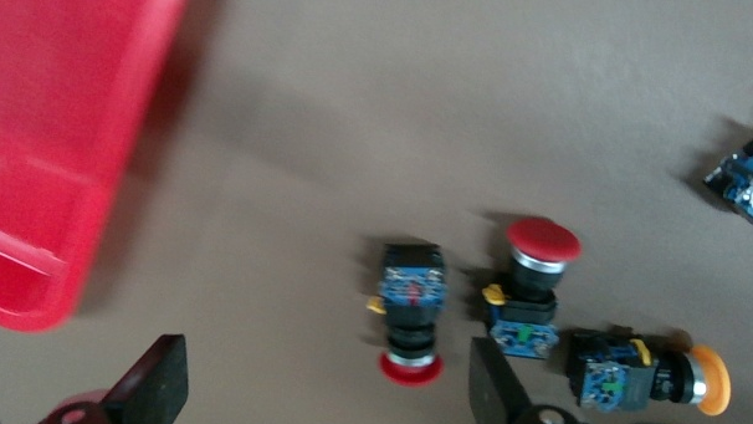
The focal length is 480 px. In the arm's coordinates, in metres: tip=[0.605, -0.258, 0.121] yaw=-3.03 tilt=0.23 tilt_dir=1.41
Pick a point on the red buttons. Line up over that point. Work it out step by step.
Red buttons: at (411, 310)
Going straight down, the gripper lands at: (354, 224)
Gap right in the picture ~ 0.033 m
Gap up in the picture ~ -0.041 m
Picture right, in the arm's axes = (cos(yaw), sin(yaw)) = (cos(-3.03), sin(-3.03)) = (-0.994, -0.111)
Picture up, in the arm's axes = (-sin(yaw), cos(yaw)) = (0.111, -0.994)
Move = gap right * picture right + gap up * picture up = 0.033 * (-0.994, -0.111) + (-0.041) * (0.111, -0.994) = (-0.037, 0.037) m
Goal = tip + move = (0.605, -0.258) + (-0.037, 0.037) = (0.568, -0.221) m
Distance to move = sqrt((-0.037)**2 + 0.037**2) = 0.052 m
Already lined up (within 0.02 m)? 0.052 >= 0.02, so no
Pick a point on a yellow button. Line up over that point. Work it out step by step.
Yellow button: at (646, 371)
Going straight down, the gripper lands at: (354, 224)
Gap right in the picture ~ 0.170 m
Gap up in the picture ~ -0.082 m
Picture right, in the arm's axes = (cos(yaw), sin(yaw)) = (cos(-3.03), sin(-3.03)) = (-0.994, -0.111)
Picture up, in the arm's axes = (-sin(yaw), cos(yaw)) = (0.111, -0.994)
Move = gap right * picture right + gap up * picture up = 0.170 * (-0.994, -0.111) + (-0.082) * (0.111, -0.994) = (-0.178, 0.063) m
Goal = tip + move = (0.605, -0.258) + (-0.178, 0.063) = (0.427, -0.195) m
Distance to move = sqrt((-0.178)**2 + 0.063**2) = 0.189 m
Already lined up (within 0.02 m)? 0.189 >= 0.02, so no
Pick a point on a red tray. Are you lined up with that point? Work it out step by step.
Red tray: at (32, 105)
Going straight down, the gripper lands at: (354, 224)
Gap right in the picture ~ -0.181 m
Gap up in the picture ~ 0.075 m
Picture right, in the arm's axes = (cos(yaw), sin(yaw)) = (cos(-3.03), sin(-3.03)) = (-0.994, -0.111)
Picture up, in the arm's axes = (-sin(yaw), cos(yaw)) = (0.111, -0.994)
Move = gap right * picture right + gap up * picture up = -0.181 * (-0.994, -0.111) + 0.075 * (0.111, -0.994) = (0.188, -0.054) m
Goal = tip + move = (0.605, -0.258) + (0.188, -0.054) = (0.793, -0.312) m
Distance to move = sqrt(0.188**2 + (-0.054)**2) = 0.196 m
Lined up (within 0.02 m)? 0.196 >= 0.02, so no
